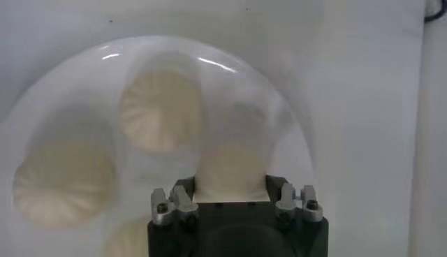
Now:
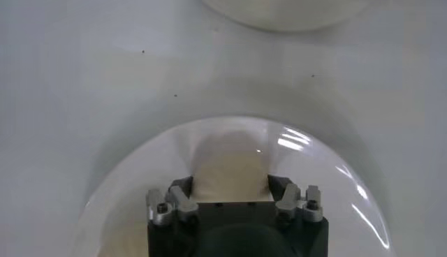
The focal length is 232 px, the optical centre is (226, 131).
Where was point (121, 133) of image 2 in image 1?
[50, 52]
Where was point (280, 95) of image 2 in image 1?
[217, 24]
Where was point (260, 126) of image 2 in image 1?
[194, 47]
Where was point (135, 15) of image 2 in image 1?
out of view
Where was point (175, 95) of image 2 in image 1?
[110, 17]
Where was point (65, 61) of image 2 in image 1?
out of view
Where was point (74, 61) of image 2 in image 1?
out of view
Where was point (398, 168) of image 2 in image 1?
[327, 98]
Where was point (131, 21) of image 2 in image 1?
out of view
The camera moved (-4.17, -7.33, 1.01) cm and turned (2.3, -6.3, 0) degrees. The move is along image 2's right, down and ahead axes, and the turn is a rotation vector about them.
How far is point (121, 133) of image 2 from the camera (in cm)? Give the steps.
Same point in image 1: (50, 52)
Lens distortion: small
Corrected for the turn = (50, 52) rotated by (-2.3, 6.3, 0) degrees = (89, 67)
Parallax in y = 67 - 133 = -66 px
Pixels from centre = 67 - 131 = -64 px
Depth = (focal length * move down - pixels from centre * move ahead) / parallax = (232 * (-7.33) - (-64) * 1.01) / (-66) = (-1700.56 - (-64.64)) / (-66) = -1635.92 / (-66) = 24.8 cm
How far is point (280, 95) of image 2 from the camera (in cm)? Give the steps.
Same point in image 1: (217, 24)
Lens distortion: small
Corrected for the turn = (217, 24) rotated by (-2.3, 6.3, 0) degrees = (242, 35)
Parallax in y = 35 - 95 = -60 px
Pixels from centre = 35 - 131 = -96 px
Depth = (focal length * move down - pixels from centre * move ahead) / parallax = (232 * (-7.33) - (-96) * 1.01) / (-60) = (-1700.56 - (-96.96)) / (-60) = -1603.6 / (-60) = 26.7 cm
